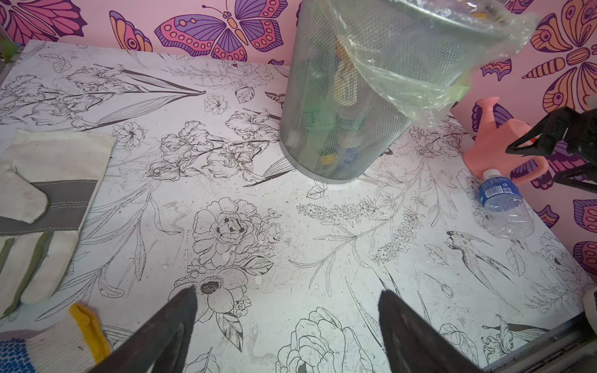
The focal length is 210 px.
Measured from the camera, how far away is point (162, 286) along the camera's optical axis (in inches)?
10.68

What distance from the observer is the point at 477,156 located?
544mm

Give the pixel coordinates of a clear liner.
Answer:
(419, 64)

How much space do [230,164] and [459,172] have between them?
0.58m

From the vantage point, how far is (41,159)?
311 millimetres

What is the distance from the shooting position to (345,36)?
0.712 feet

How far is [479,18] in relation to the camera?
0.598 ft

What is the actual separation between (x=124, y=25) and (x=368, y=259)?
0.69 metres

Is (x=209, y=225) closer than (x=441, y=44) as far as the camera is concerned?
No

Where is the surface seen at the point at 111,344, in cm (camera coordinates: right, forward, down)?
(-19.7, 23.3, 17.0)

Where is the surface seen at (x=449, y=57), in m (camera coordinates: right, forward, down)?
(0.159, 0.206, -0.116)

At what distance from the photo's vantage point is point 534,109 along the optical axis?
553mm

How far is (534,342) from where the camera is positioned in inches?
13.77

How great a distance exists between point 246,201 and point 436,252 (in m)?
0.37

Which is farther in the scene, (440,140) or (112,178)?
(440,140)

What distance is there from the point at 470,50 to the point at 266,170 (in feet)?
1.03

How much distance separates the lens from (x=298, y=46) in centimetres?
29.6

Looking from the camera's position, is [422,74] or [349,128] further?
[349,128]
